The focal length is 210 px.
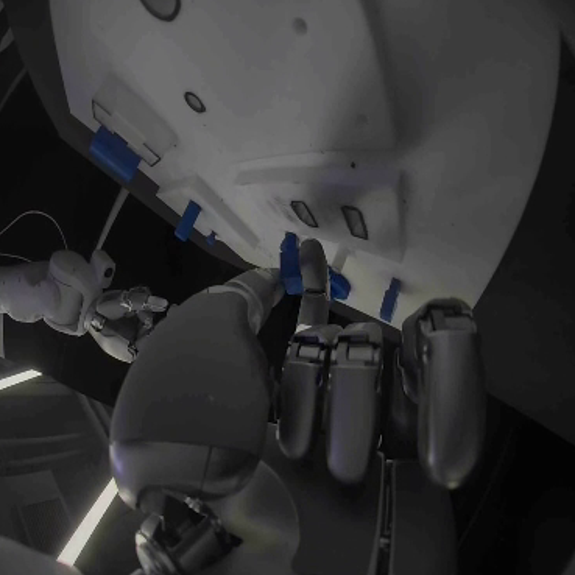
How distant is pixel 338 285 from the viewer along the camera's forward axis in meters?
0.215

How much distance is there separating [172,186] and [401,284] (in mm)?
266

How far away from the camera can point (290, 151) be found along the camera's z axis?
0.310 feet

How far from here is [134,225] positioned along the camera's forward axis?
2.882 ft

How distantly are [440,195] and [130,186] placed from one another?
619 mm

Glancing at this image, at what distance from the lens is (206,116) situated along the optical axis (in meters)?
0.096

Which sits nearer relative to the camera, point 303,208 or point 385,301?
point 303,208

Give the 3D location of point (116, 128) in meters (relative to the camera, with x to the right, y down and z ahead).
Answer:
(-0.140, -0.110, 0.123)

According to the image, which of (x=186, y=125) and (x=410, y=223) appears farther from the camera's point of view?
(x=186, y=125)

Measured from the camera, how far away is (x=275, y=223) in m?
0.179

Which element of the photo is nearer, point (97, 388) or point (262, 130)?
point (262, 130)

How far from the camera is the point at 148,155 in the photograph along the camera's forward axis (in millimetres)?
139

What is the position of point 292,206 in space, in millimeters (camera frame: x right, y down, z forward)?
(3, -43, 137)

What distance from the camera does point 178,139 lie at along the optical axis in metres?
0.145

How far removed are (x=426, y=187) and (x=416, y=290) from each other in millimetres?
92

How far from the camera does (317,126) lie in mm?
75

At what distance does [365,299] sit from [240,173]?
17.0 cm

